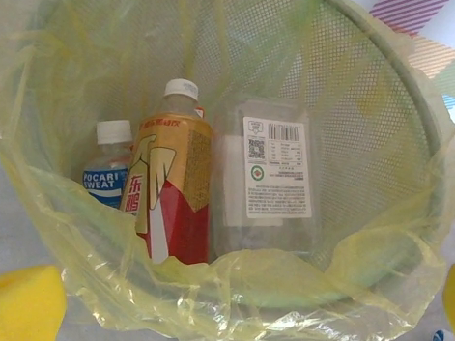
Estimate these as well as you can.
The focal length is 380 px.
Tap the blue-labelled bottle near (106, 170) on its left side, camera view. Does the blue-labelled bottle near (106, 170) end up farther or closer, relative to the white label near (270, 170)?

closer

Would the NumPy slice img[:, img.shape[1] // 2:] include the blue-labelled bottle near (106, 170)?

no

